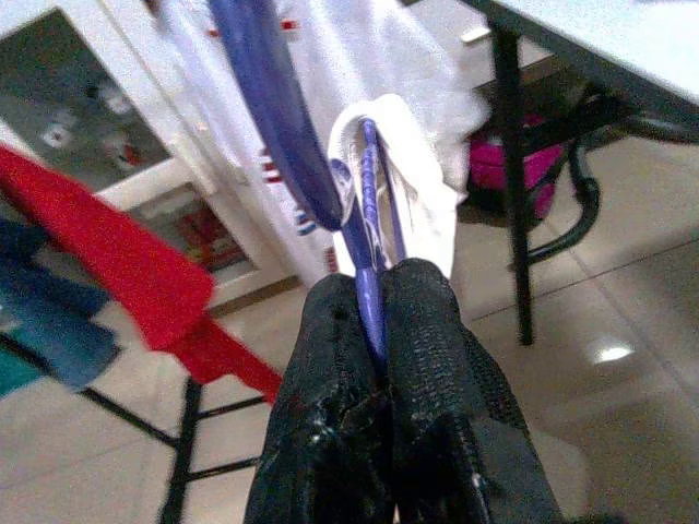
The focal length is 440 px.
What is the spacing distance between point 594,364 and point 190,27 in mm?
929

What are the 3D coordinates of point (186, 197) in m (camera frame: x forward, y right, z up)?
(1.124, -0.414, 0.154)

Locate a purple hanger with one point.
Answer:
(366,236)

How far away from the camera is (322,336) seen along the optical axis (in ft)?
0.229

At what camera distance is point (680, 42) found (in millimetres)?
251

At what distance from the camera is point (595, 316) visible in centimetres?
98.5

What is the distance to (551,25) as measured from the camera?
31.3cm

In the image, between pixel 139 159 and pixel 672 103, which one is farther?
pixel 139 159

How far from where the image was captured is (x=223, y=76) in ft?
1.665

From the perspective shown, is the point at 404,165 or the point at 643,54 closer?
the point at 404,165

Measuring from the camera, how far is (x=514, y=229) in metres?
0.748

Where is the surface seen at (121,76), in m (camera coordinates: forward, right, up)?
(0.861, -0.444, 0.353)

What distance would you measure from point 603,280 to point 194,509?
40.57 inches

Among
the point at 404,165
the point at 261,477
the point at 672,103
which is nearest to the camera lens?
the point at 261,477

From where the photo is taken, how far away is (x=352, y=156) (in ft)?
0.423

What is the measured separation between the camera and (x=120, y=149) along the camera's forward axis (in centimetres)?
101.5

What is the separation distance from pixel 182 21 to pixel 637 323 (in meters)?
1.017

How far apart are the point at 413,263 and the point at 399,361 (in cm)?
2.7
